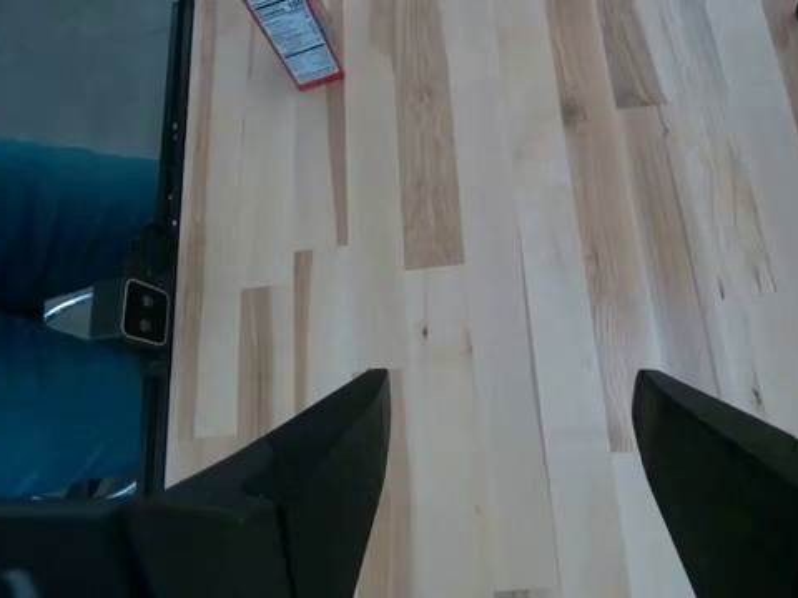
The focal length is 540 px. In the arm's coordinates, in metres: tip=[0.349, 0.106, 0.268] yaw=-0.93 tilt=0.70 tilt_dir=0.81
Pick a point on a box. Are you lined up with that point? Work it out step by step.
Box: pixel (301, 50)
Going straight down, the gripper lands at: (536, 457)
Error right in the picture: about -0.169 m
Error up in the picture: about 0.307 m
Picture right, in the arm's axes = (cos(yaw), sin(yaw)) = (cos(-0.93), sin(-0.93)) = (0.598, -0.802)
Picture up, in the arm's axes = (-sin(yaw), cos(yaw)) = (0.802, 0.598)
Move = error right * picture right + error up * picture up = -0.169 * (0.598, -0.802) + 0.307 * (0.802, 0.598) = (0.145, 0.319) m
Target = tip + move = (0.349, 0.106) + (0.145, 0.319) = (0.494, 0.425) m
Length of the move = sqrt(0.145^2 + 0.319^2) = 0.350 m
Lined up (within 0.02 m)? 0.350 >= 0.02, so no
